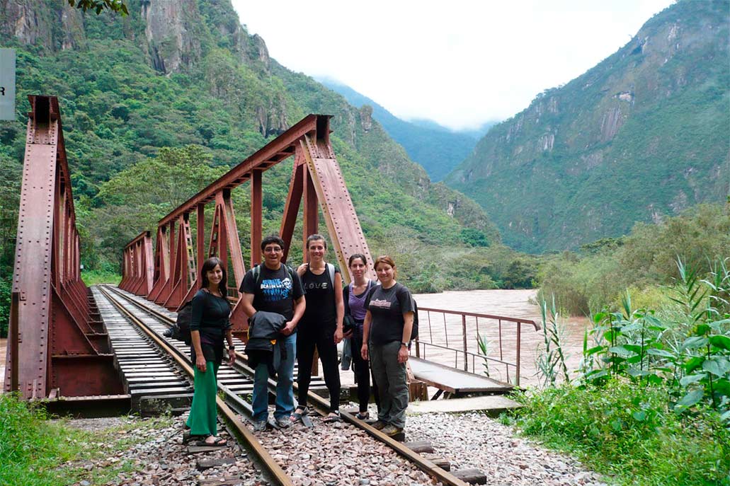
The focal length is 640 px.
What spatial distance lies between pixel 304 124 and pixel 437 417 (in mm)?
3558

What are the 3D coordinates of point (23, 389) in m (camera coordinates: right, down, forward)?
(-2.98, 1.28, 5.62)

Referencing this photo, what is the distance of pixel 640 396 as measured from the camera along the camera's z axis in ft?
16.8

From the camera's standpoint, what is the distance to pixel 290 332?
15.5 feet

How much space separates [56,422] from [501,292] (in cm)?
5152

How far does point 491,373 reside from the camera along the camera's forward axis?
12.8 m

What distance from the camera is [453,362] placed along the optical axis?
14867mm

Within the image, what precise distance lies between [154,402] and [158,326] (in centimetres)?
807

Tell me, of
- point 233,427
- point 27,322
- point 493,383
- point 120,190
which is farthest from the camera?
point 120,190

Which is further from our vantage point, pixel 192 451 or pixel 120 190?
pixel 120 190

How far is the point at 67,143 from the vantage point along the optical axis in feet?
187

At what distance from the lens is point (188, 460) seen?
13.8ft

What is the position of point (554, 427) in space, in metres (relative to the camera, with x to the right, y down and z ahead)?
(1.57, 1.53, 5.32)

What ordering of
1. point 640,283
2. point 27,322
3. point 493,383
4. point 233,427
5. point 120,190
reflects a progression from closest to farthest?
point 233,427, point 27,322, point 493,383, point 640,283, point 120,190

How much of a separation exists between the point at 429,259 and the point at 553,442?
185ft

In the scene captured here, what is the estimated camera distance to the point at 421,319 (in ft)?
96.1

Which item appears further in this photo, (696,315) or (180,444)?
(696,315)

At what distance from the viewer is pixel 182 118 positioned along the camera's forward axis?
7894cm

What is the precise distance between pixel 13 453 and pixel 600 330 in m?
5.20

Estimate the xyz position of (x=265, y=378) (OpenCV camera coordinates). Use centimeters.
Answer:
(-75, 102, 486)

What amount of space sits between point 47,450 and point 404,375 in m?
2.59

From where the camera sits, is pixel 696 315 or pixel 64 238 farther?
pixel 64 238

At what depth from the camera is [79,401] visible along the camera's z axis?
5762 mm
